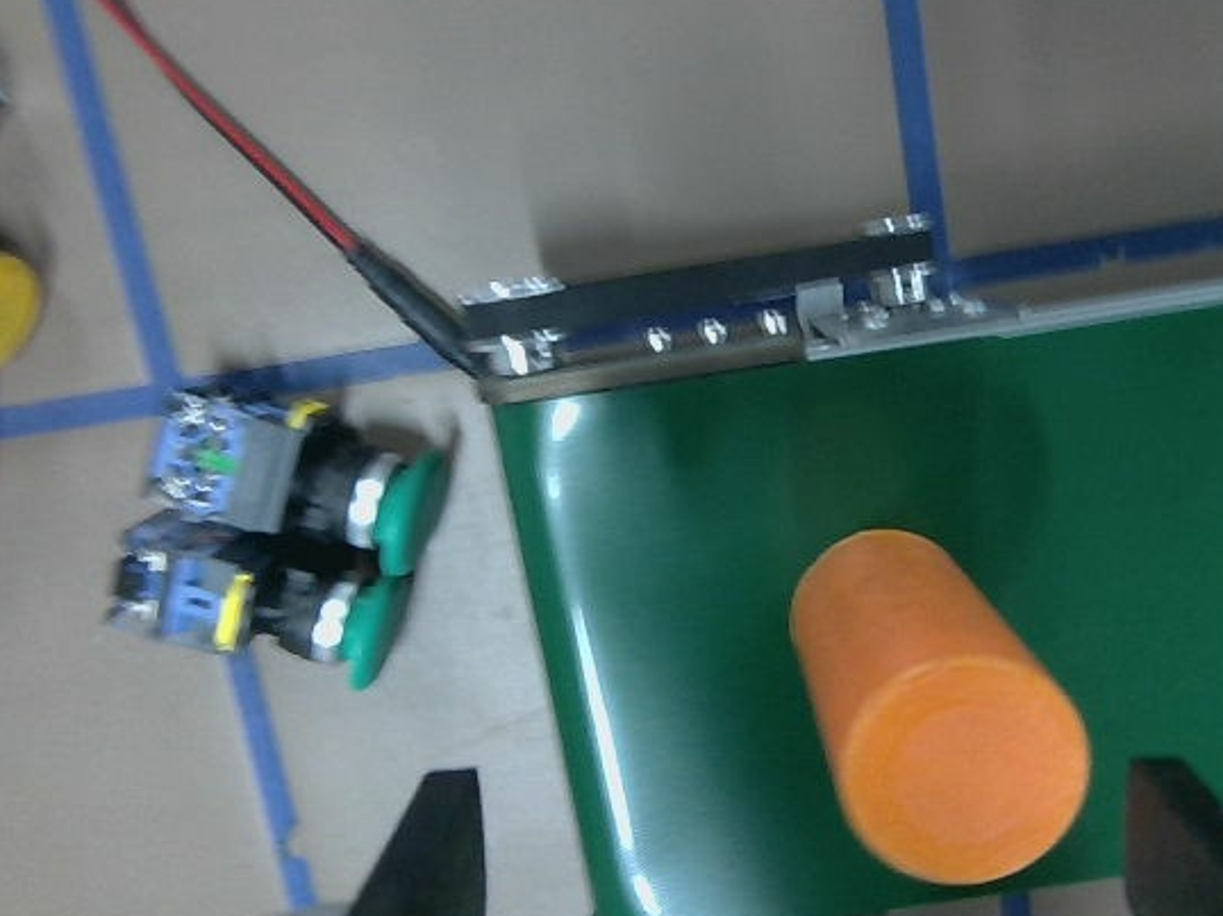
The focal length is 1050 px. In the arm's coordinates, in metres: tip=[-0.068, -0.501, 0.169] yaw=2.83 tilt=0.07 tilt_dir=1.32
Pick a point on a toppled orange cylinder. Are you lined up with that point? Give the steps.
Toppled orange cylinder: pixel (958, 746)
Where the gripper would land: (760, 560)
Error right in the image ≈ 0.034 m
Error up in the image ≈ -0.014 m
Image right, in the arm's axes = (cos(yaw), sin(yaw)) = (cos(2.83), sin(2.83)) = (-0.952, 0.307)
Image up, in the arm's axes = (-sin(yaw), cos(yaw)) = (-0.307, -0.952)
Move = error right * image right + error up * image up = 0.034 * (-0.952, 0.307) + (-0.014) * (-0.307, -0.952) = (-0.028, 0.024) m
New position = tip + move = (-0.068, -0.501) + (-0.028, 0.024) = (-0.096, -0.477) m
Length of the move = sqrt((-0.028)^2 + 0.024^2) = 0.037 m
Lined up (within 0.02 m)? 0.037 >= 0.02, so no
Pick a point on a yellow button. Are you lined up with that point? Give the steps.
Yellow button: pixel (7, 280)
Where the gripper would land: (760, 560)
Error right in the image ≈ -0.215 m
Error up in the image ≈ 0.070 m
Image right, in the arm's axes = (cos(yaw), sin(yaw)) = (cos(2.83), sin(2.83)) = (-0.952, 0.307)
Image up, in the arm's axes = (-sin(yaw), cos(yaw)) = (-0.307, -0.952)
Move = error right * image right + error up * image up = -0.215 * (-0.952, 0.307) + 0.070 * (-0.307, -0.952) = (0.183, -0.133) m
New position = tip + move = (-0.068, -0.501) + (0.183, -0.133) = (0.115, -0.634) m
Length of the move = sqrt(0.183^2 + (-0.133)^2) = 0.226 m
Lined up (within 0.02 m)? 0.226 >= 0.02, so no
